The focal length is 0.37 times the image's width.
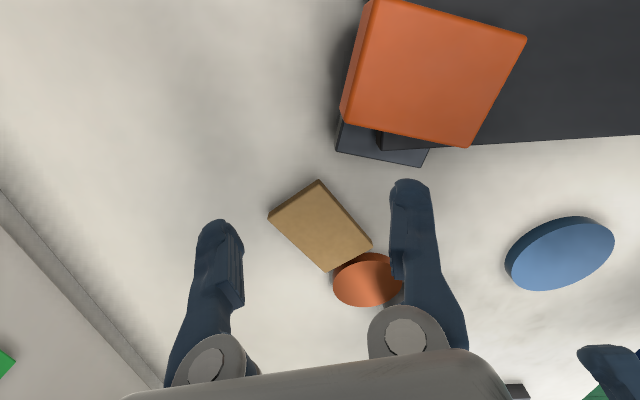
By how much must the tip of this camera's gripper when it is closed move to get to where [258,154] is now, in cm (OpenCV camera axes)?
(-4.7, -4.6, 8.6)

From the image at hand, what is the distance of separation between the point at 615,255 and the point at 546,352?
0.20 m

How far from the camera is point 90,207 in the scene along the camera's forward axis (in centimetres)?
23.3

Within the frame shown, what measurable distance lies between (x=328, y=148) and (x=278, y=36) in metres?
0.08

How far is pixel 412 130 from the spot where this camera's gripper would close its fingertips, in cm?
7.9

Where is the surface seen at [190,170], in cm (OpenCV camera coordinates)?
(-11.0, -2.5, 21.5)

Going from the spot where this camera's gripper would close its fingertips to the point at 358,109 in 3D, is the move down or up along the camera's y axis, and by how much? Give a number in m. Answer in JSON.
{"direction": "up", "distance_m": 0.058}

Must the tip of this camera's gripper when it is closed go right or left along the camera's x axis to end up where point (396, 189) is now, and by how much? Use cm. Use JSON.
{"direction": "right", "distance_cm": 3.5}

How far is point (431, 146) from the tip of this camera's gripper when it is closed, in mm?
104

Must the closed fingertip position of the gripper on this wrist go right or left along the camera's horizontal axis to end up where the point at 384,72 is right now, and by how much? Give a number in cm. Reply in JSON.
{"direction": "right", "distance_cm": 3.7}

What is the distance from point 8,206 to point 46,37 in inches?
6.35

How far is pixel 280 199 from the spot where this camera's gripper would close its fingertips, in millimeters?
114

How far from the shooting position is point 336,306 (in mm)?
316

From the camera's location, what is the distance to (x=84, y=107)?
0.613 feet

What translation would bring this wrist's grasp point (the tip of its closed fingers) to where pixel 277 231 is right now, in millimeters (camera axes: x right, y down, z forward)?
(-38, 23, 129)

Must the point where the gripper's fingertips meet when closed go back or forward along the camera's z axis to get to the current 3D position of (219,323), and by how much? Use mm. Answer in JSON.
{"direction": "back", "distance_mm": 42}

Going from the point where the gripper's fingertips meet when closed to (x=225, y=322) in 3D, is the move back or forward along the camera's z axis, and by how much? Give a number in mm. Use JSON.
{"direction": "back", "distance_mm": 37}

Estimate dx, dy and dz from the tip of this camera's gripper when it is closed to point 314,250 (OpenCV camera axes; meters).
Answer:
(-0.002, 0.041, 0.127)

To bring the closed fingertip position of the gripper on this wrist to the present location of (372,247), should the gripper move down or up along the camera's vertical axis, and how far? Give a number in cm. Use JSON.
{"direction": "down", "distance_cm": 3.8}

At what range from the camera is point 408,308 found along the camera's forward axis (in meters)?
0.06
